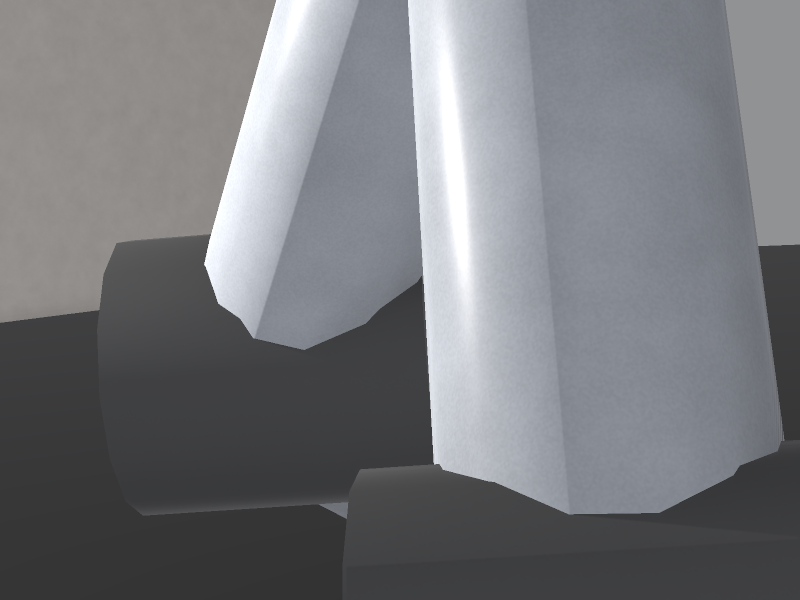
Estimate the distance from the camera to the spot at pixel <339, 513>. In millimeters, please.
524

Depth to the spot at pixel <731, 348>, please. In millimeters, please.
282

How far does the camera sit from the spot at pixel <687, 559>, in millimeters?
254

